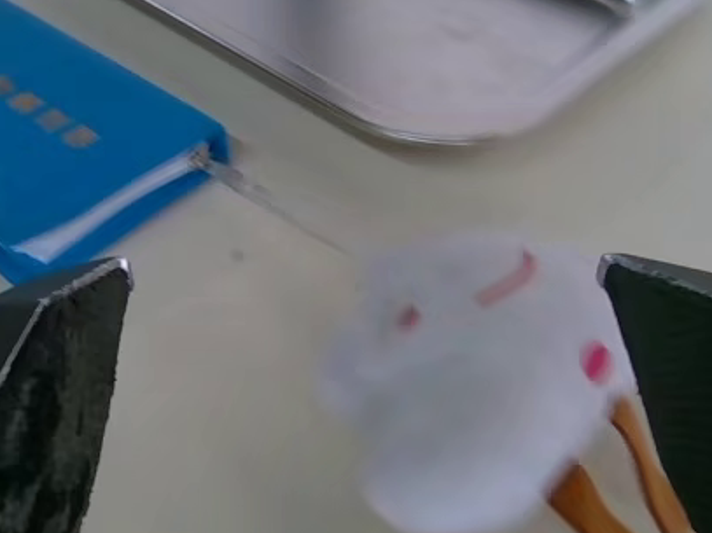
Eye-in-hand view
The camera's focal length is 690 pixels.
The distance from the camera to the point at (x=317, y=252) is 22.4 centimetres.
The point at (x=210, y=172) sits 23.6 centimetres from the camera.
From the point at (x=354, y=175) to the point at (x=317, y=252) it is 4.0 centimetres.
Straight-line distance, the point at (x=242, y=247) to the point at (x=439, y=145): 8.6 centimetres.
